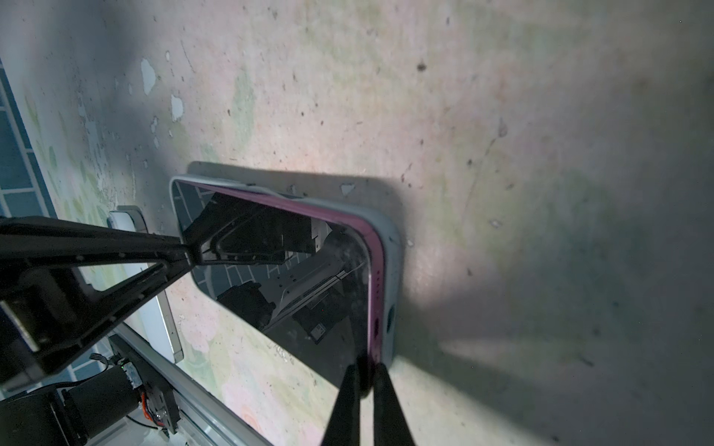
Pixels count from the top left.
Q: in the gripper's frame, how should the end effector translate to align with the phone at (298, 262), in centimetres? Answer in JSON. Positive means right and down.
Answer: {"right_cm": -2.7, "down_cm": -2.6}
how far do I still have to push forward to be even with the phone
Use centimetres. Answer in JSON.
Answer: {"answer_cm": 3.3}
